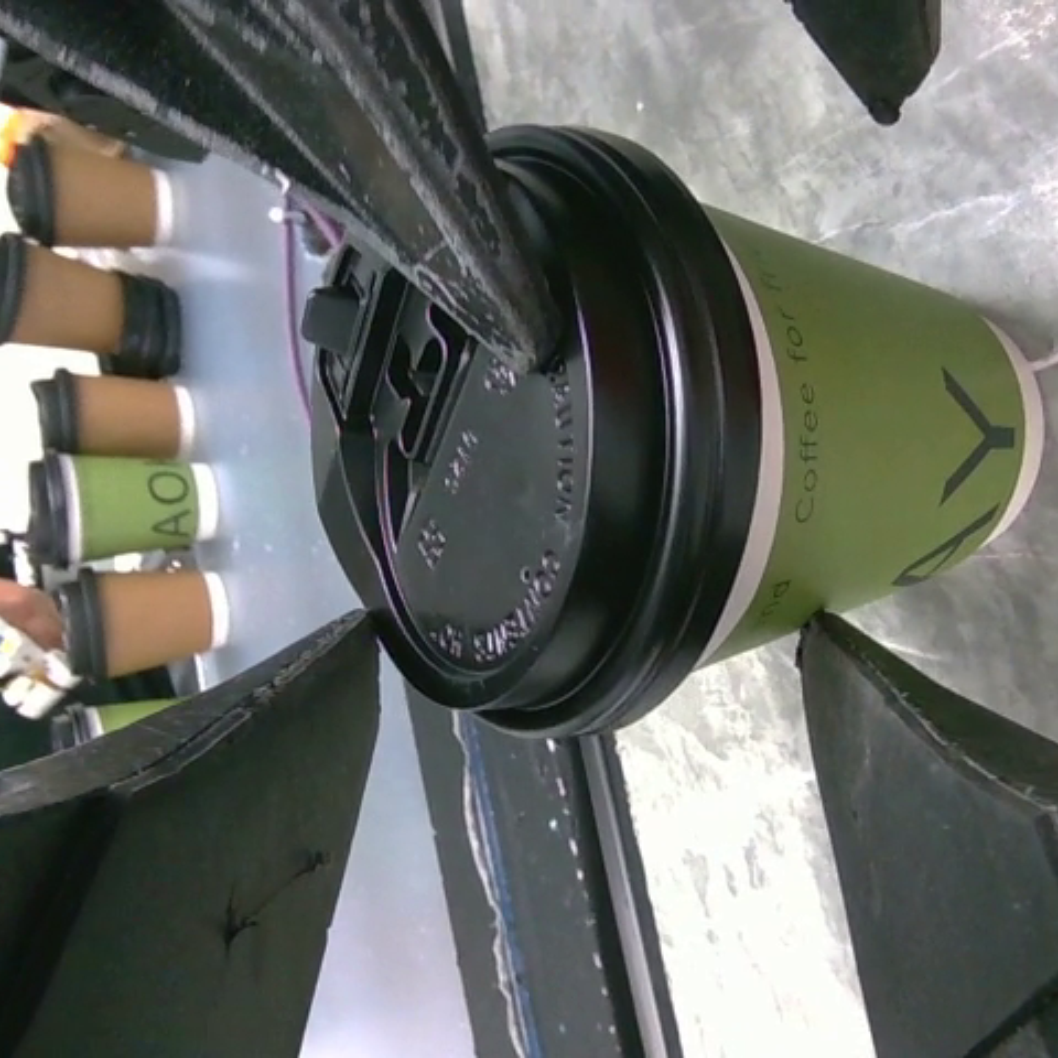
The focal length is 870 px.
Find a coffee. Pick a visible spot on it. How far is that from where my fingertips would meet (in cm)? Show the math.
Where the fingertips would meet: pixel (593, 631), depth ≈ 14.9 cm
Coffee: pixel (91, 413), depth ≈ 66.1 cm
Forward = object depth − fingertip depth = 66.1 − 14.9 = 51.2 cm
Right of the fingertips ≈ -40.5 cm
Down from the fingertips ≈ -10.4 cm
Distance = √(forward² + right² + down²) = √(51.2² + (-40.5)² + (-10.4)²) = 66.1 cm
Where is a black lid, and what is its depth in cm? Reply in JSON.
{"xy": [536, 530], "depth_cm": 10.7}
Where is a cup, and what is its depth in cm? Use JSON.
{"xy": [31, 296], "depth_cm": 63.7}
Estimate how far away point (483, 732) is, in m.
0.370
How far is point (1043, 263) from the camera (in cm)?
17.7
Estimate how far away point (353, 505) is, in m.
0.139
